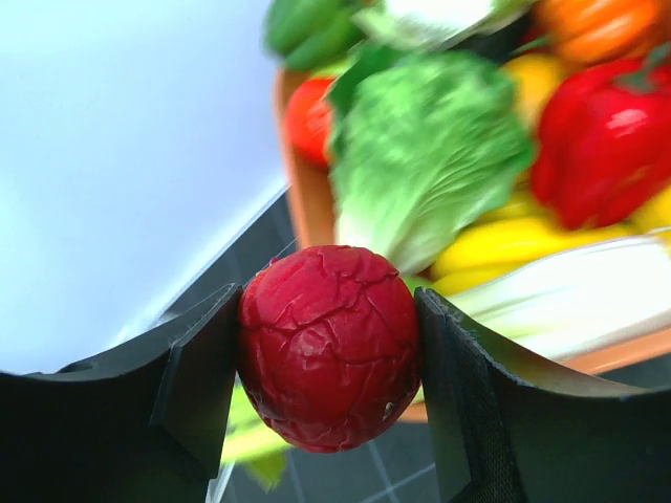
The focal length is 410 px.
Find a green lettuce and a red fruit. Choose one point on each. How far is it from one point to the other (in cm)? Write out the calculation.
Green lettuce: pixel (432, 147), depth: about 23.6 cm
Red fruit: pixel (329, 366), depth: about 10.9 cm
Offset across the image: about 10.7 cm
Depth offset = 23.6 - 10.9 = 12.7 cm
Total distance = sqrt(offset across the image^2 + depth offset^2) = sqrt(10.7^2 + 12.7^2) = 16.6 cm
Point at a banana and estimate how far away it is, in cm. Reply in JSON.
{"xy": [522, 240], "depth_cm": 26.6}
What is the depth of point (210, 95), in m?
0.478
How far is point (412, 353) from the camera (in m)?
0.123
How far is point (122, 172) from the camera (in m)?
0.512
